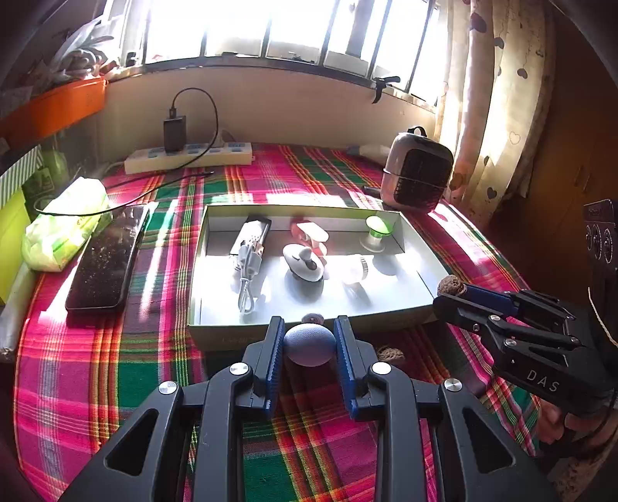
- Which is horizontally closer to the image's right edge, the white round lid or the brown walnut?
= the brown walnut
- If the brown walnut drifted to the left in the image, would it gain clearance from the black remote?
= no
- Suppose you stand behind the camera facing the same way. Which shoulder, left or right, is the open grey box at column 216, row 337 farther from?
= right
- From which side should air be blown at the open grey box at column 216, row 337 to move it away from the photo's middle, left or right?
= right
- Suppose scene points in front of the lens get negative z values. Which object's z is the minimum of the two, the white round lid or the blue-grey ball?
= the white round lid
